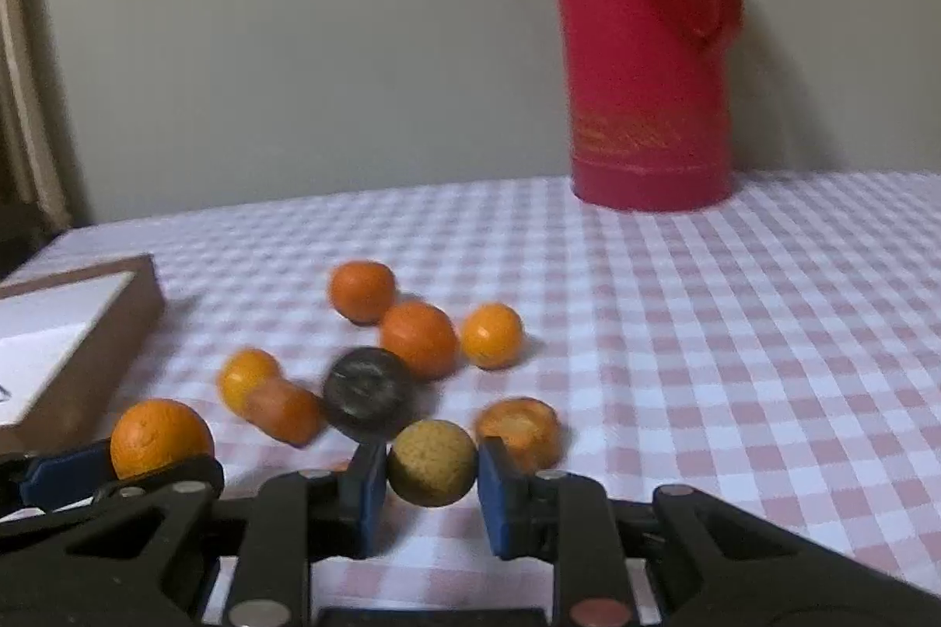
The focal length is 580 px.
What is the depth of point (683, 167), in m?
0.428
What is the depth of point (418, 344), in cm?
27.2
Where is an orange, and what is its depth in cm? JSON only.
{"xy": [159, 432], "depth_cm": 18.0}
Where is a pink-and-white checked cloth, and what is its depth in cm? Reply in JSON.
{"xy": [845, 355], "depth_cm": 24.0}
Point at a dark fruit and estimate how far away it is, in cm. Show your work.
Location: (370, 387)
Edge pixels: (321, 394), (414, 394)
Span in pixels = 414 - 321 = 93 px
True span ≈ 4.1 cm
Depth = focal length · true span / span in pixels = 580 · 4.1 / 93 = 25.6 cm
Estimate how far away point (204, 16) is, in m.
0.589
